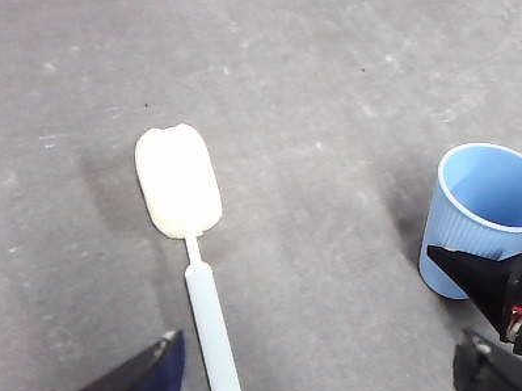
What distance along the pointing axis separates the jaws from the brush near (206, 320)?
Close to 24.5 centimetres.
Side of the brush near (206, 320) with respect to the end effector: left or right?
Left for the brush near (206, 320).
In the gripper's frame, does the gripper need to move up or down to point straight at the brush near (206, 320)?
It's down in the gripper's frame.
